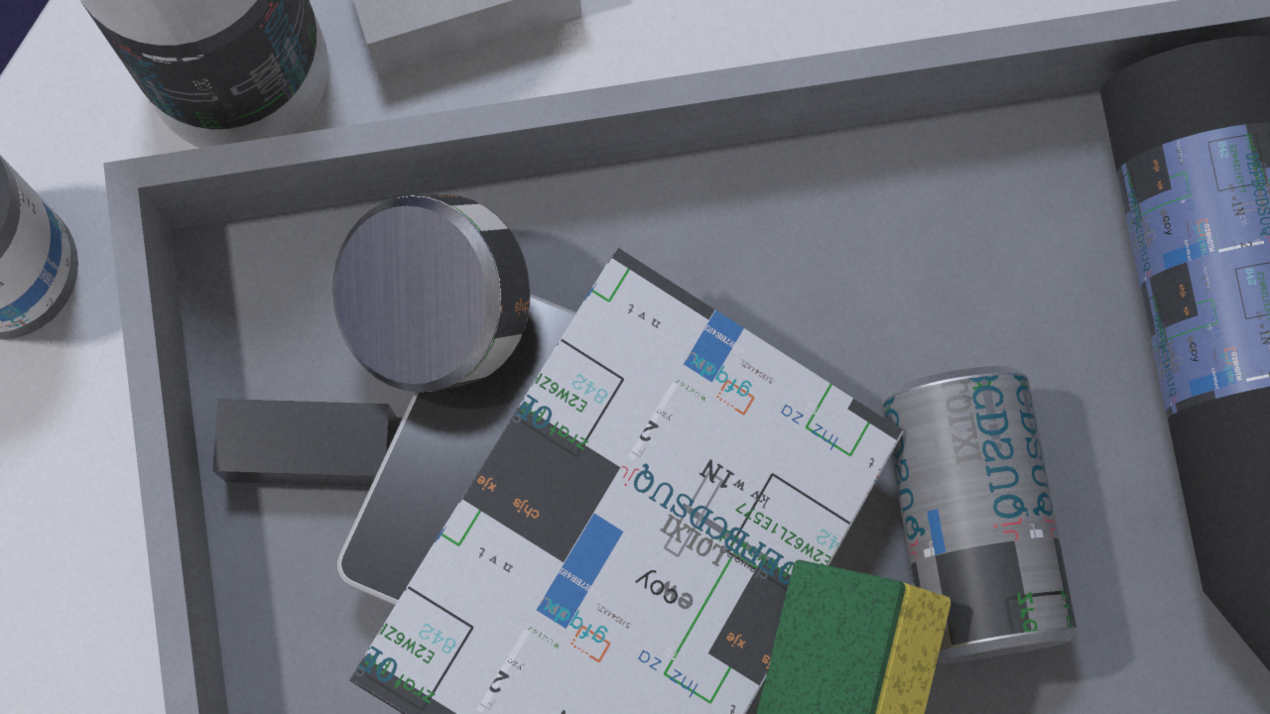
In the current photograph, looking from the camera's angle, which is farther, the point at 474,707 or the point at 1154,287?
the point at 1154,287

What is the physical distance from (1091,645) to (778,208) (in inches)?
9.75

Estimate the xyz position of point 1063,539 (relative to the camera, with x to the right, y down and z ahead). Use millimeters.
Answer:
(195, 84, 1063)

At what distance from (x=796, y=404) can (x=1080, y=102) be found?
8.74 inches

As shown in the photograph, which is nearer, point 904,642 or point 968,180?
point 904,642

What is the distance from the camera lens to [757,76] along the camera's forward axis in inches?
40.72

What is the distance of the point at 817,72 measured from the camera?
103.4cm

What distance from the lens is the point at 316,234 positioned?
1096 mm

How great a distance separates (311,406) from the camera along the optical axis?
104.6 cm

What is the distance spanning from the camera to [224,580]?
1.063m

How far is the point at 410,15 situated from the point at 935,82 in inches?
9.54

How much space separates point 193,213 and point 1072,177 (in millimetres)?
411

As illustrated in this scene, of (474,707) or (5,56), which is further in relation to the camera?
(5,56)

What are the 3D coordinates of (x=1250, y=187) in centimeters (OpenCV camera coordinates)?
(26.6, -7.3, 100.5)

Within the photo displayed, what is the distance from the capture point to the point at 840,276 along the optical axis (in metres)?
1.089

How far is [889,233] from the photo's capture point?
3.587 feet

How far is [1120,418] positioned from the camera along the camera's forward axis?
1.074m

